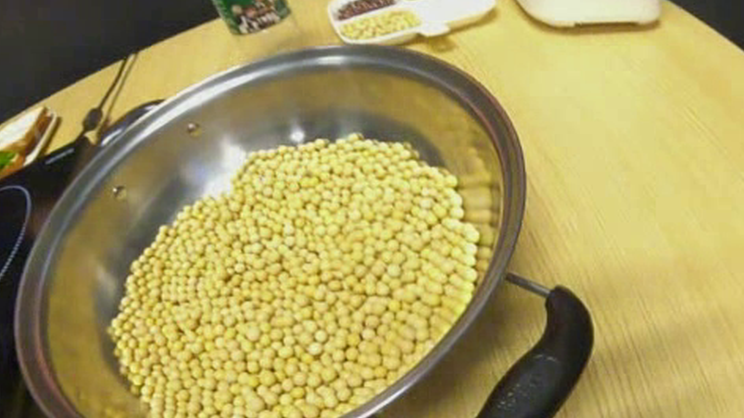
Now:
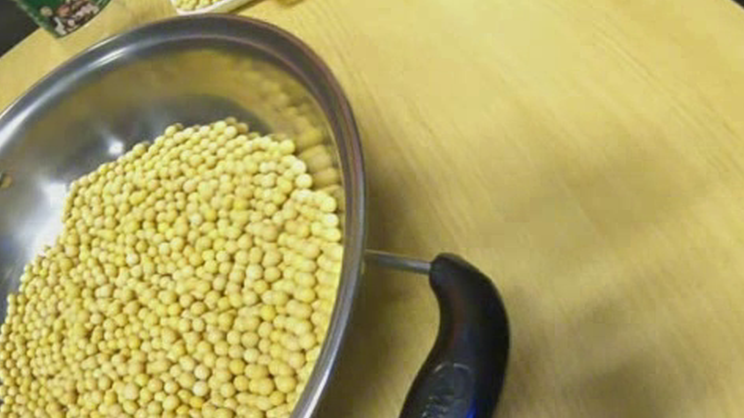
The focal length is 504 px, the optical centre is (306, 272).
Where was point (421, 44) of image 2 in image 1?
[550, 102]
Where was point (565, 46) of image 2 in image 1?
[661, 119]
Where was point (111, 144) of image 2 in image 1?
[294, 132]
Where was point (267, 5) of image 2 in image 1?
[422, 49]
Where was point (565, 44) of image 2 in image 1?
[661, 118]
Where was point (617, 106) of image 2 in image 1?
[694, 168]
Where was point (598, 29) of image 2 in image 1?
[688, 110]
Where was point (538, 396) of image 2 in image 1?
[612, 366]
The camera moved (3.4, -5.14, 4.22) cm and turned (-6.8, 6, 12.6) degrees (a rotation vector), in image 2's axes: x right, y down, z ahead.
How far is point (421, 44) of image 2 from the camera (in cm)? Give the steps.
Match in image 1: (550, 102)
Lens distortion: too large to triangulate
Depth: about 24.0 cm
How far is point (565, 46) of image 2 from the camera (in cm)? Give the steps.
Match in image 1: (661, 119)
Lens distortion: too large to triangulate
Depth: about 20.5 cm
